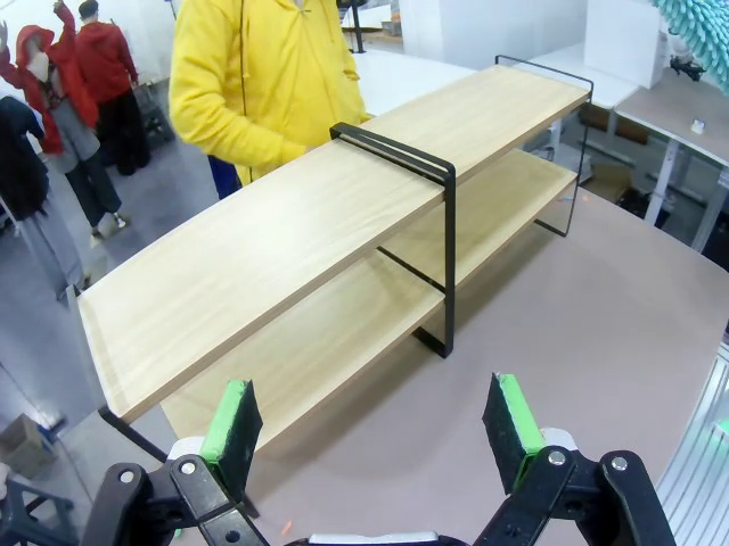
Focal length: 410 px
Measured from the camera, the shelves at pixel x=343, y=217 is 1.4ft away.
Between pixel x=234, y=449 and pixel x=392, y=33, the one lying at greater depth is pixel x=392, y=33.
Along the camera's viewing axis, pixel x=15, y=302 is 7.2ft out.
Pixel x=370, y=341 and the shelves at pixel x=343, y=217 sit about 0.6ft from each other.
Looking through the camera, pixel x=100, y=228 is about 7.6ft away.
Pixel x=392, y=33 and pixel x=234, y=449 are 8.8ft apart.
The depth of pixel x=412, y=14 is 5.8ft.
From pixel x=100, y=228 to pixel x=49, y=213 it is 1.9ft.
